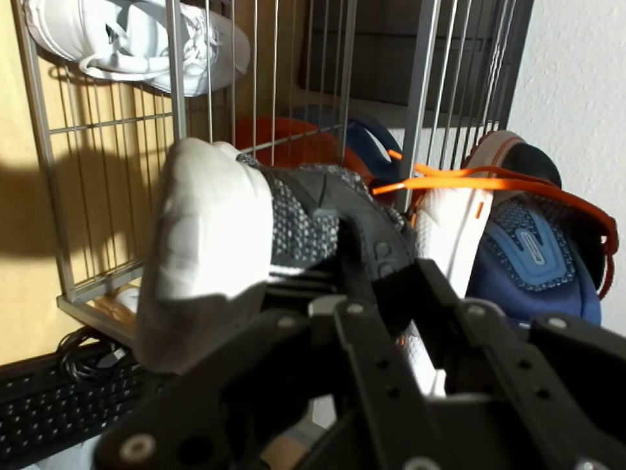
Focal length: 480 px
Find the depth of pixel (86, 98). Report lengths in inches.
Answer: 21.4 in
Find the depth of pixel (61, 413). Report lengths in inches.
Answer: 23.5 in
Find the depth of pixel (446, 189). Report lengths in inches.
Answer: 12.4 in
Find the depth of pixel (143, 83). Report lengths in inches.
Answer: 23.8 in
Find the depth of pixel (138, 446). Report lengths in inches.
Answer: 3.2 in
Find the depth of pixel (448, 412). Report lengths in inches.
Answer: 3.7 in
